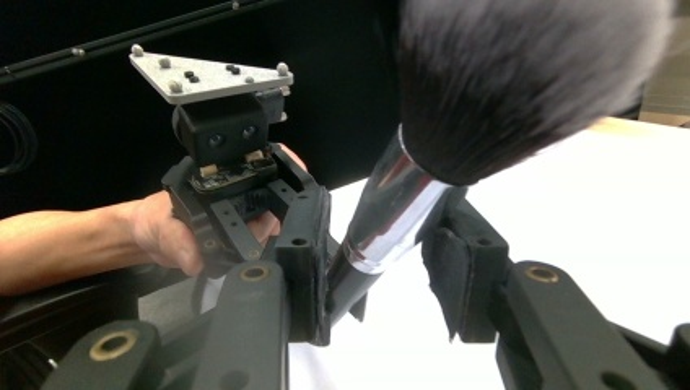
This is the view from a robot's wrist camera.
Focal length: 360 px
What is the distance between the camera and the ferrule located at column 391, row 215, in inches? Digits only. 3.3
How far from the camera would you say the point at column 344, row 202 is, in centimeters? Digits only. 46.5
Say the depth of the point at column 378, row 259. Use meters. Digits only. 0.099
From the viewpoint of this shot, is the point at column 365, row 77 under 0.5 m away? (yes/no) No.
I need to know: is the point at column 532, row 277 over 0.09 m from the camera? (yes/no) No.
